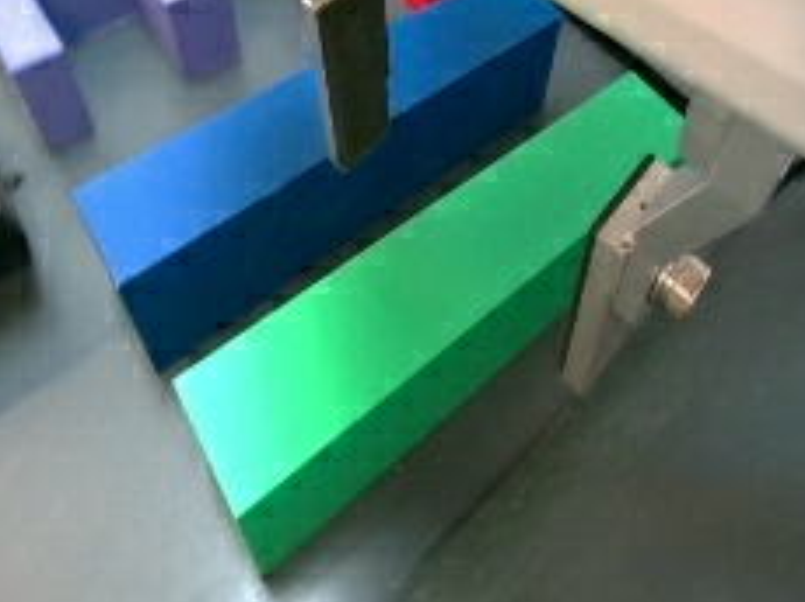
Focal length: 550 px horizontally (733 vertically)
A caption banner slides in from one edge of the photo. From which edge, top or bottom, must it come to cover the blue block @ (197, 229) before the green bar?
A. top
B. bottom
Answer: A.
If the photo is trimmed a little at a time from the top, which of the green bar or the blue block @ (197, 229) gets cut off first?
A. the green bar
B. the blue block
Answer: B.
